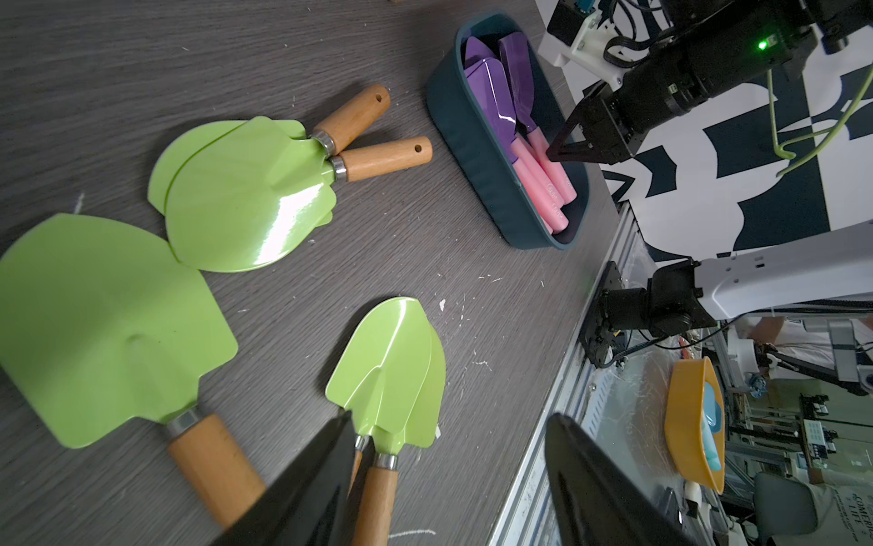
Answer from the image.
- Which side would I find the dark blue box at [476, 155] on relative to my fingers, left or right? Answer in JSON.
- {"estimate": "right"}
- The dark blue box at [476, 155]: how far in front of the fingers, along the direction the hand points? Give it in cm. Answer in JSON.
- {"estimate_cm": 25.9}
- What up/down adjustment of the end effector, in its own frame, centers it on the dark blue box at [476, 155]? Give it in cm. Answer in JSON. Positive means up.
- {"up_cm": 3.9}
